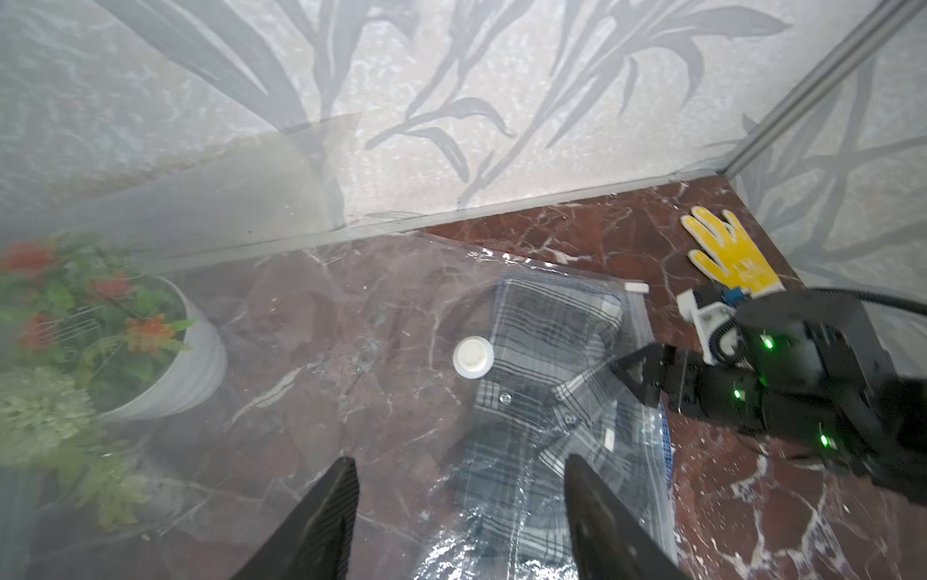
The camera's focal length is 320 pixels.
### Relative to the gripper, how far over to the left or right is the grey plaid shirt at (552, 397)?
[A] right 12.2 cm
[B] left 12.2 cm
[A]

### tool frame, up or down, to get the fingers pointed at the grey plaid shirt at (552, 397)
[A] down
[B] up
[A]

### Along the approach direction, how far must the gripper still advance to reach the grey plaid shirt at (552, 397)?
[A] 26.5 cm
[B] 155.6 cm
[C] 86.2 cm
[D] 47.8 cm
[A]

